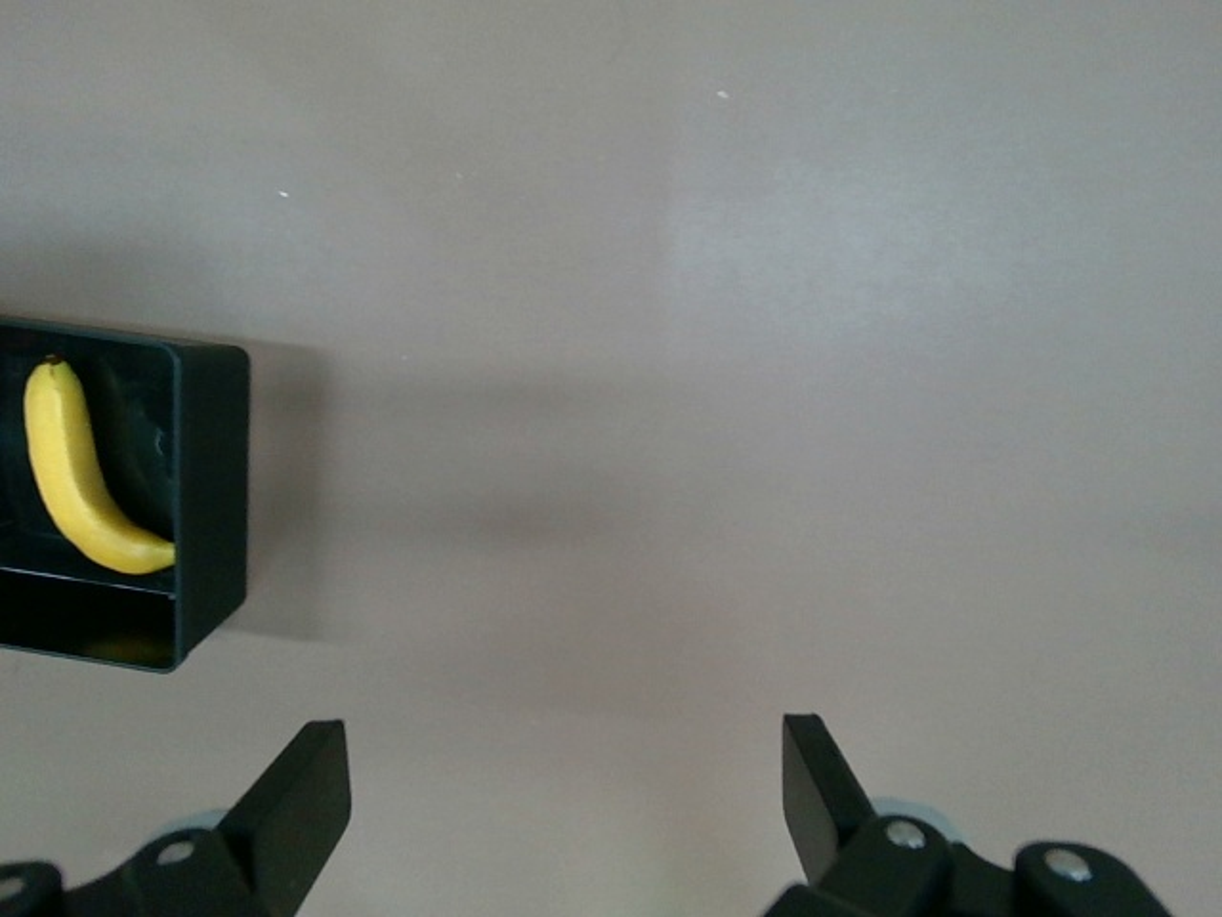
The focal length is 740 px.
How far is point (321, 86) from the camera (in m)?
0.538
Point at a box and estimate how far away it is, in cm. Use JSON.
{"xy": [155, 390], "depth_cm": 59.2}
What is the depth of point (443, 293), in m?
0.561
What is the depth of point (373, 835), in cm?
66.6
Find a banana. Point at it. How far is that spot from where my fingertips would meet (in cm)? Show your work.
Where the fingertips would meet: at (567, 730), depth: about 16.4 cm
Banana: at (83, 507), depth: about 58.1 cm
Ahead = object depth - fingertip depth = 58.1 - 16.4 = 41.7 cm
Right of the fingertips: about -41.2 cm
Down from the fingertips: about -2.4 cm
Straight-line distance = sqrt(ahead^2 + right^2 + down^2) = sqrt(41.7^2 + (-41.2)^2 + (-2.4)^2) = 58.7 cm
